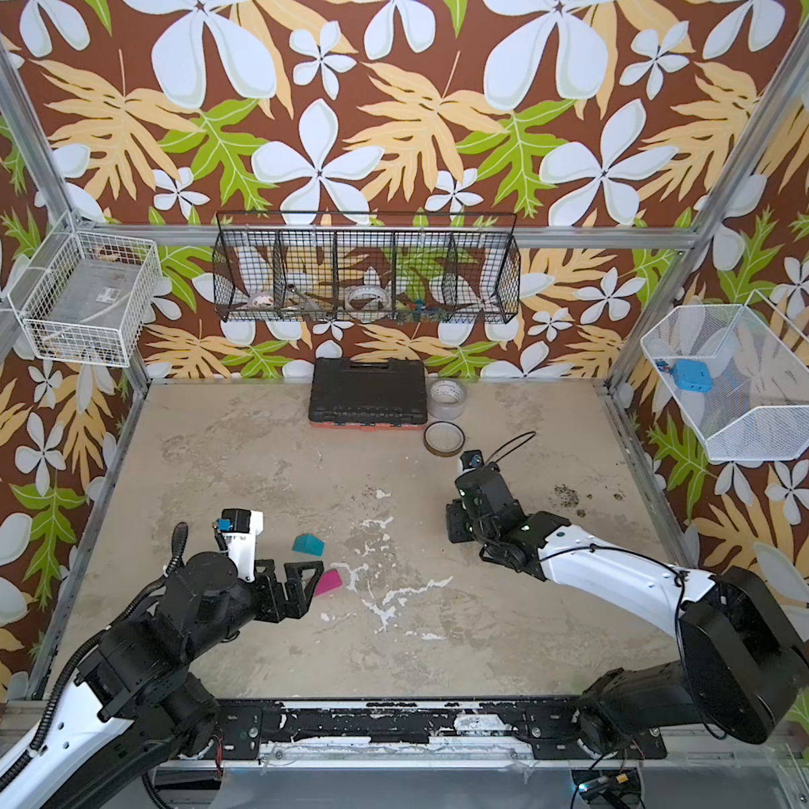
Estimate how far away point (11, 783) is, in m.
0.442
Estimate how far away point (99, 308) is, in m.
0.850
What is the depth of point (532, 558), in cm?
62.1
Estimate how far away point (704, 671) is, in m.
0.447
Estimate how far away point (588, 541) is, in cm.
58.9
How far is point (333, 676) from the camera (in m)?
0.812
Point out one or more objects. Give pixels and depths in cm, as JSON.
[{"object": "blue object in basket", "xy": [690, 375], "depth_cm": 87.7}, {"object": "white wire basket", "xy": [86, 298], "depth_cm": 87.1}, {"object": "white mesh basket", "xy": [752, 387], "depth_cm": 82.8}, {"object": "clear glass jar", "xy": [445, 397], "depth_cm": 118.7}, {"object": "brown tape ring", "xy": [441, 439], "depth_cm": 110.6}, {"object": "black wire basket", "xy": [280, 267], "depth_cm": 98.8}]
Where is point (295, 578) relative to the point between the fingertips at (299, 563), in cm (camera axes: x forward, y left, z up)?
-9.8, -0.6, 0.8
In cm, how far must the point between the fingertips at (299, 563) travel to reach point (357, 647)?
23.1
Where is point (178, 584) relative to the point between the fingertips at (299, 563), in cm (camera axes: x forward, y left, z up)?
-21.3, 9.9, 3.5
